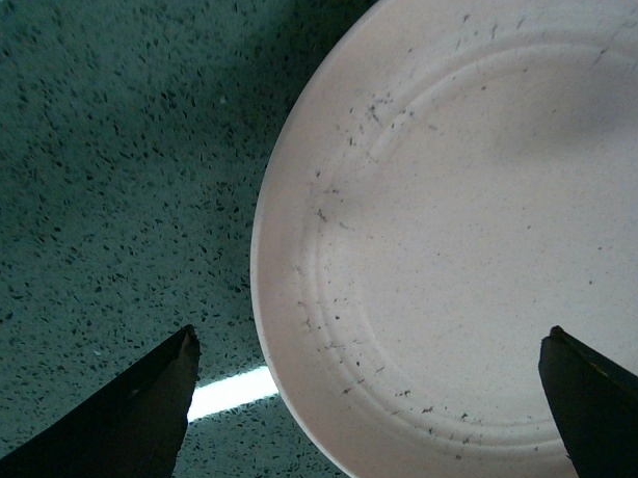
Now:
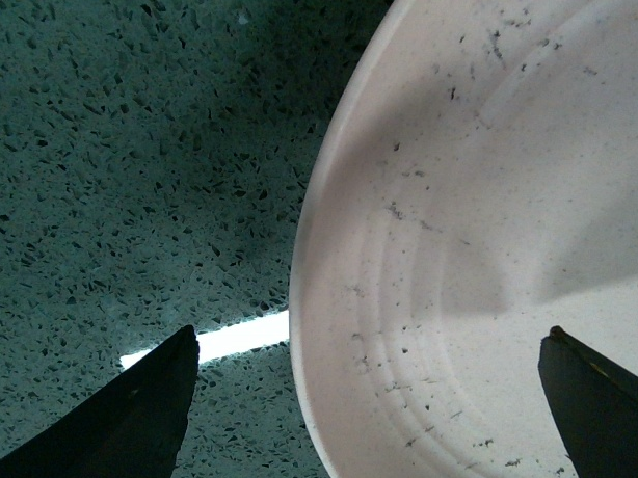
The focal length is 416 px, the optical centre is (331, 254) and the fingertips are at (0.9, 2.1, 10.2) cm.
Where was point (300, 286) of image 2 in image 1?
[258, 257]
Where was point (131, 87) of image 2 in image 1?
[151, 141]
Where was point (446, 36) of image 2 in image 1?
[340, 109]
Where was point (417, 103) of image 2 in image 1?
[328, 147]
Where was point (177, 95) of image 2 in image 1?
[180, 145]
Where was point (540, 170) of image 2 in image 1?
[413, 188]
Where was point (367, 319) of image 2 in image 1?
[308, 292]
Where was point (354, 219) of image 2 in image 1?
[293, 220]
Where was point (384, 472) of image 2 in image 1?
[328, 412]
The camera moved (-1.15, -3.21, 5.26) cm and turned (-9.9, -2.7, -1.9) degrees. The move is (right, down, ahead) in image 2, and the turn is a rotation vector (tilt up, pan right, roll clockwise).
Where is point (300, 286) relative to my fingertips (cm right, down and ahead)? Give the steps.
Same point in image 1: (258, 257)
Lens distortion: small
Without the rotation = (258, 257) rotated by (9.9, 2.7, 1.9) degrees = (278, 183)
Disparity in y = 183 − 286 = -103 px
Pixels from centre = 183 − 254 = -71 px
Depth = (focal length × move down − pixels from centre × move ahead) / disparity = (416 × (-3.21) − (-71) × 5.26) / (-103) = (-1335.36 − (-373.46)) / (-103) = -961.9 / (-103) = 9.3 cm
Right of the camera = (x − centre x) × depth / focal length = (300 − 331) × 9.3 / 416 = -0.7 cm
Down from the camera = (y − centre y) × depth / focal length = (286 − 254) × 9.3 / 416 = 0.7 cm
From the fingertips = (right, down, depth) − fingertips = (-0.7, 0.7, 9.3) − (0.9, 2.1, 10.2) = (-1.6, -1.4, -0.9) cm
Would the fingertips close on that exact spot? maybe
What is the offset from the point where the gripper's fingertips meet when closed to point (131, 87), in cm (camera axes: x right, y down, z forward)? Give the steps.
Same point in image 1: (151, 141)
Lens distortion: small
Without the rotation = (151, 141) rotated by (9.9, 2.7, 1.9) degrees = (168, 56)
Disparity in x = 168 − 131 = 37 px
Pixels from centre = 168 − 331 = -163 px
Depth = (focal length × move right − pixels from centre × move ahead) / disparity = (416 × (-1.15) − (-163) × 5.26) / 37 = (-478.4 − (-857.38)) / 37 = 378.98 / 37 = 10.2 cm
Right of the camera = (x − centre x) × depth / focal length = (131 − 331) × 10.2 / 416 = -4.9 cm
Down from the camera = (y − centre y) × depth / focal length = (87 − 254) × 10.2 / 416 = -4.1 cm
From the fingertips = (right, down, depth) − fingertips = (-4.9, -4.1, 10.2) − (0.9, 2.1, 10.2) = (-5.8, -6.2, 0.0) cm
Would the fingertips close on that exact spot? no
